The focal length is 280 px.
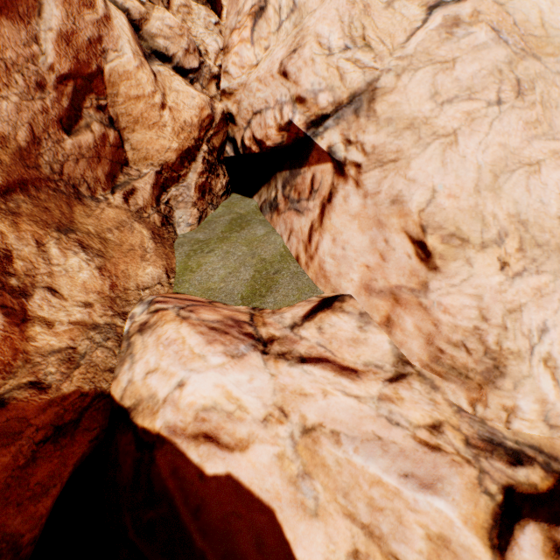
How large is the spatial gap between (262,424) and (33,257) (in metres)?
6.16

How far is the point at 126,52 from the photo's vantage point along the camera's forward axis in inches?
312

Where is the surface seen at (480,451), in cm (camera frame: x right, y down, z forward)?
(433, 371, 604)

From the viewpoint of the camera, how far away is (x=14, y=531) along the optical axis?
4043mm

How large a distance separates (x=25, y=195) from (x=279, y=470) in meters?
8.25

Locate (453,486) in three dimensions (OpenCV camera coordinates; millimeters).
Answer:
(3518, 4192, 5672)

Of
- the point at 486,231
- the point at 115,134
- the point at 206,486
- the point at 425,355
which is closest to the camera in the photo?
the point at 206,486

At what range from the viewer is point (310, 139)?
9.88 m

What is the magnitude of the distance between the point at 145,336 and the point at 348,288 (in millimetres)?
6257

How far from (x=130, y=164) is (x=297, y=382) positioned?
9.31 m

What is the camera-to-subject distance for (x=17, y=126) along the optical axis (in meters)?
6.21

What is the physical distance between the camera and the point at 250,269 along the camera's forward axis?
11.2 m

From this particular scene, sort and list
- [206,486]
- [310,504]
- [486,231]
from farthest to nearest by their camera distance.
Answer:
[486,231] → [310,504] → [206,486]

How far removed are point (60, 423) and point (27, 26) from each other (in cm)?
833

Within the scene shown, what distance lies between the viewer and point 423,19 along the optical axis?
874 centimetres

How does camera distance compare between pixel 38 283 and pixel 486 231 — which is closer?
pixel 38 283

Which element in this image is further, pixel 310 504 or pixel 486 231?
pixel 486 231

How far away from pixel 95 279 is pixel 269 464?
20.3 ft

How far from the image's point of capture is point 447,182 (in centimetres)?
731

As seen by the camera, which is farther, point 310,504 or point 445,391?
point 445,391

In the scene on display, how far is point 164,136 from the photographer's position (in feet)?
32.7

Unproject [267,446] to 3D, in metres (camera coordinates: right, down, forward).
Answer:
(-0.28, 3.66, 6.14)

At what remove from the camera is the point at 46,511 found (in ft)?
14.7
